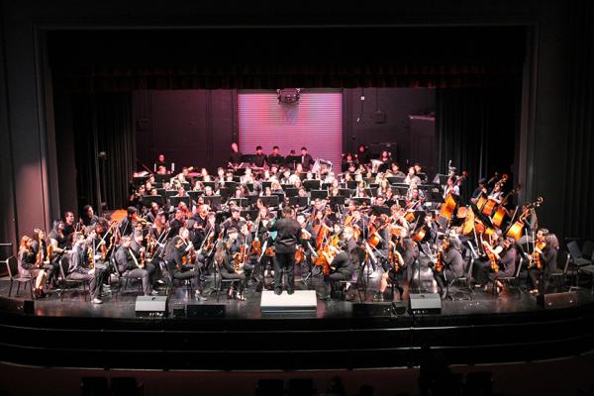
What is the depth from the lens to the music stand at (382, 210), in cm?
1238.3
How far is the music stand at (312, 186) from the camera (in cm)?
1493.0
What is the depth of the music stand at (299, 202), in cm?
1363.3
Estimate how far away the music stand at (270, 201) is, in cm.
1354.3
